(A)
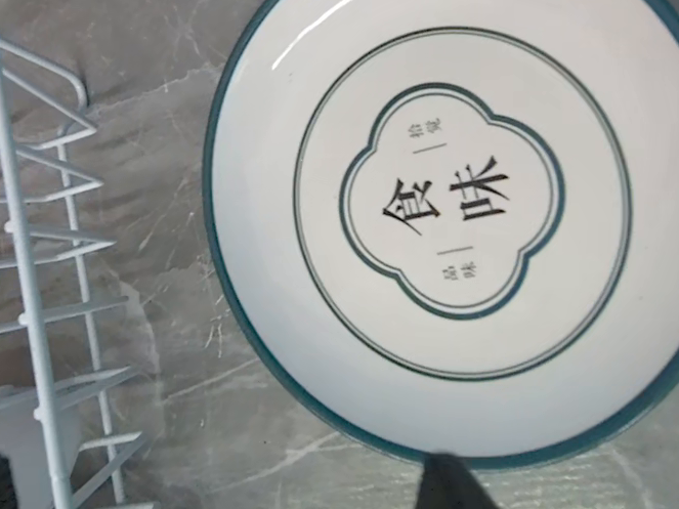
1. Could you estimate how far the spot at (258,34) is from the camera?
I'd estimate 26 cm.
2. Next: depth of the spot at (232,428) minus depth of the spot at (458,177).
5 cm.
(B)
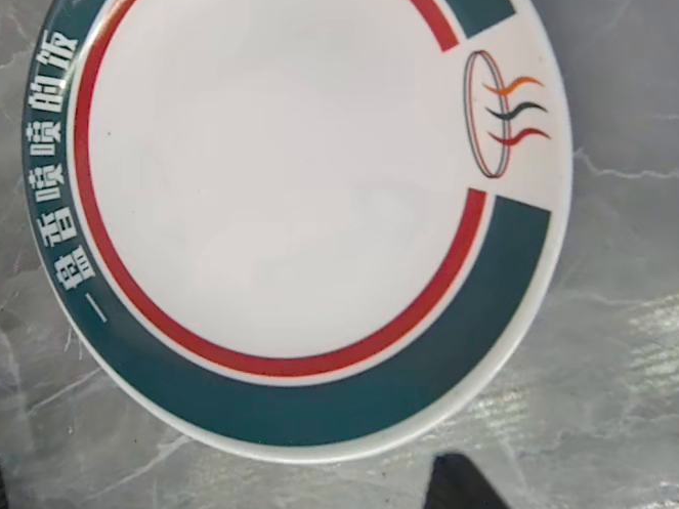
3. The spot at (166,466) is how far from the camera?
Approximately 27 cm.
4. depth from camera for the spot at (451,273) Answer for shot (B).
Around 22 cm.
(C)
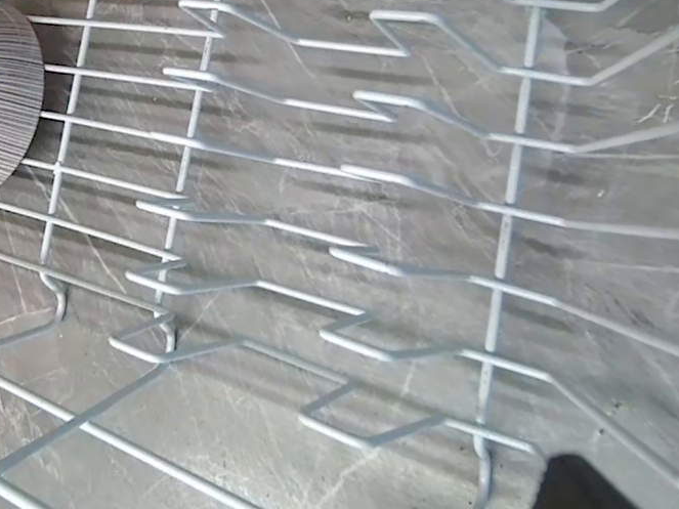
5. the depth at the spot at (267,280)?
The camera is 34 cm from the spot at (267,280).
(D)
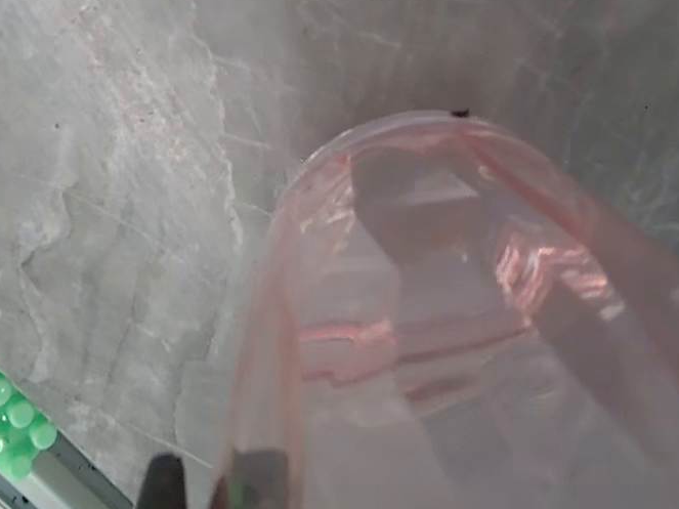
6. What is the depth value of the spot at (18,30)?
14 cm.
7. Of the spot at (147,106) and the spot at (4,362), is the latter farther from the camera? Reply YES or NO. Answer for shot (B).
YES.
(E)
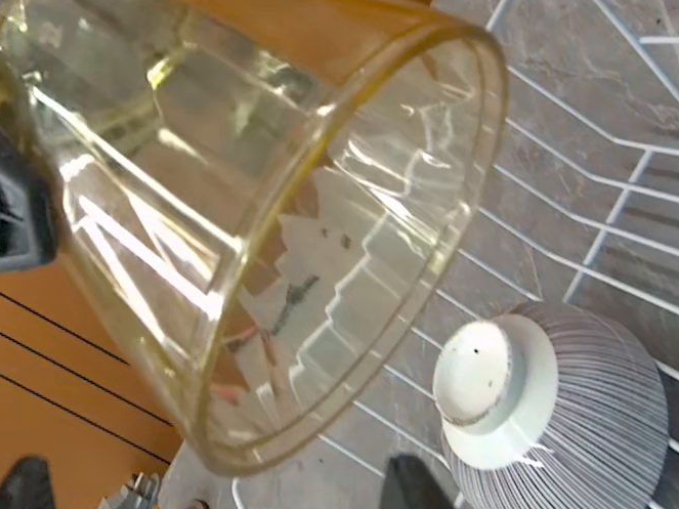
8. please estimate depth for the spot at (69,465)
Approximately 80 cm.
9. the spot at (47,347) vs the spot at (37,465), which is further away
That's the spot at (47,347).
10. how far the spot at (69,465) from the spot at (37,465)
Around 77 cm, point to point.
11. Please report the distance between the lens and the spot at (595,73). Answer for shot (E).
Close to 51 cm.
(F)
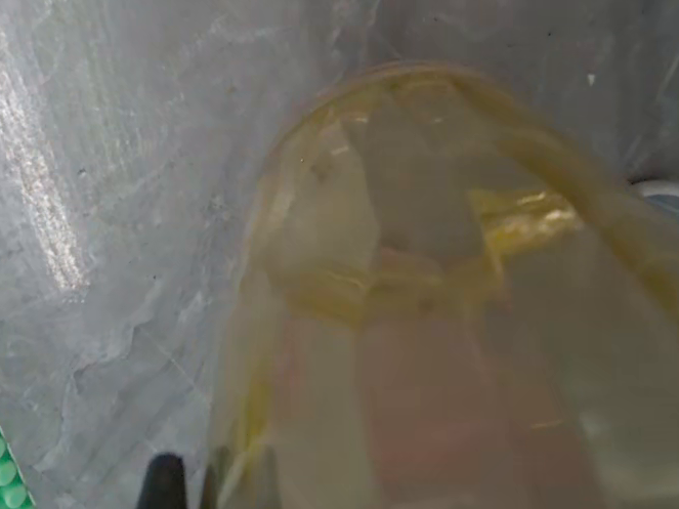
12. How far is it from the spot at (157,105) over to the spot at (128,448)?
About 11 cm apart.
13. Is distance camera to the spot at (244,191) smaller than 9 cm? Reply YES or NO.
NO.
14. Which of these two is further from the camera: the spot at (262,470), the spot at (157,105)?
The spot at (157,105), I'd say.
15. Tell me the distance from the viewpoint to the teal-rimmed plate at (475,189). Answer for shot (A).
25 cm from the camera.
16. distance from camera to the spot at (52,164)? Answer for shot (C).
35 cm or so.
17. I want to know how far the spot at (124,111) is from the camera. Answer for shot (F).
It's 18 cm away.
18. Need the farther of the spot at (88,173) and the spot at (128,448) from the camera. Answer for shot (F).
Probably the spot at (128,448).
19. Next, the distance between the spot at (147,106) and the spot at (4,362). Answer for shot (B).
Just about 13 cm.
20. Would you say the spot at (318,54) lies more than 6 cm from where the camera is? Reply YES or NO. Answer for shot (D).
YES.
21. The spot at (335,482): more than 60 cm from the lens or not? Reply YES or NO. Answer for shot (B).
NO.
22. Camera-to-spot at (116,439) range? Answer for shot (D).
I'd estimate 21 cm.
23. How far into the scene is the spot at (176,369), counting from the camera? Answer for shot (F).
About 23 cm from the camera.
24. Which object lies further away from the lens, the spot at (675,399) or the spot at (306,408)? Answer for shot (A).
The spot at (306,408) is the more distant one.
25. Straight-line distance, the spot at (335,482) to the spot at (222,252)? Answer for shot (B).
Around 8 cm, point to point.
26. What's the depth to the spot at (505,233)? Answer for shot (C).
Depth: 30 cm.
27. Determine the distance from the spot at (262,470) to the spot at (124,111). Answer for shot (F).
Straight line: 11 cm.
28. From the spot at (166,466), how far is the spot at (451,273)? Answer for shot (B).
About 13 cm apart.
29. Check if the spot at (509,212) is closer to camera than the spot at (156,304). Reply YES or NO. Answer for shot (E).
NO.
